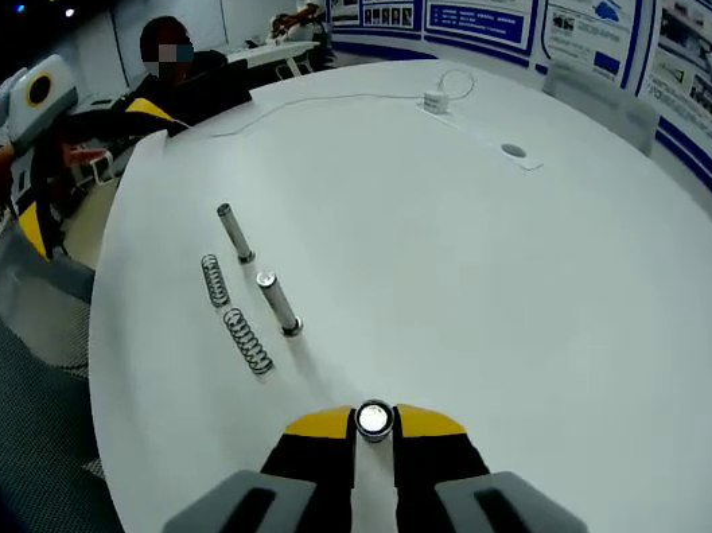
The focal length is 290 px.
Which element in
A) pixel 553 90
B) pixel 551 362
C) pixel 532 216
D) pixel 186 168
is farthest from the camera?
pixel 553 90

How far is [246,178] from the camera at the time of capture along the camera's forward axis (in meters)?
0.330

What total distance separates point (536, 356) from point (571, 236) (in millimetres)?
155

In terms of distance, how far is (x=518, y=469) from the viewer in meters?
0.117

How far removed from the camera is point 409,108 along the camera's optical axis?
0.456 metres

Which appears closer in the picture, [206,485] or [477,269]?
[206,485]

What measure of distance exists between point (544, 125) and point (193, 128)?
768mm

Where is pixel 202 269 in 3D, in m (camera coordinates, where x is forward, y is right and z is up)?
(0.230, -0.139, -0.002)

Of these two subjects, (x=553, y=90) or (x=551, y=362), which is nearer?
(x=551, y=362)

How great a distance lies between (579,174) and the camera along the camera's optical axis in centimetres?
31.5

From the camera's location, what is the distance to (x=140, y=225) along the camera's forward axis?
0.977 ft

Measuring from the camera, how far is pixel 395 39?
2.425 meters

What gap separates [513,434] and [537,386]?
38 mm

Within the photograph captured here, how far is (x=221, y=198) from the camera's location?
30.7 cm

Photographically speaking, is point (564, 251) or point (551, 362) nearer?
point (551, 362)

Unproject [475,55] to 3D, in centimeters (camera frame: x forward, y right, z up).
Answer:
(176.7, 97.9, 182.5)

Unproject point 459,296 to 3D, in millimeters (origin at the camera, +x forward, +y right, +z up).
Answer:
(201, 77, -23)

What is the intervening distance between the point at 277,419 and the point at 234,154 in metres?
0.378

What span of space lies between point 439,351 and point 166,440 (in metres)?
0.208

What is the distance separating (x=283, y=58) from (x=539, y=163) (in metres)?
2.087

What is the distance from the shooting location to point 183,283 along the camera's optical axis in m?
0.229

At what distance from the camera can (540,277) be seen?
0.206 meters

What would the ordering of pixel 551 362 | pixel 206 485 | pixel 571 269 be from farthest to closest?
pixel 571 269 > pixel 551 362 > pixel 206 485
